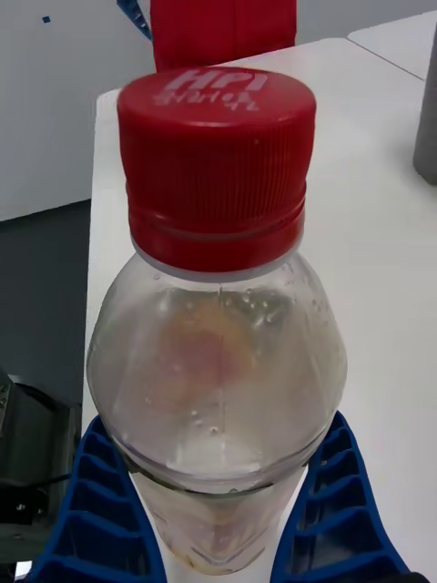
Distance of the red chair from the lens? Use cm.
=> The z-distance from the camera to the red chair is 84.0 cm.
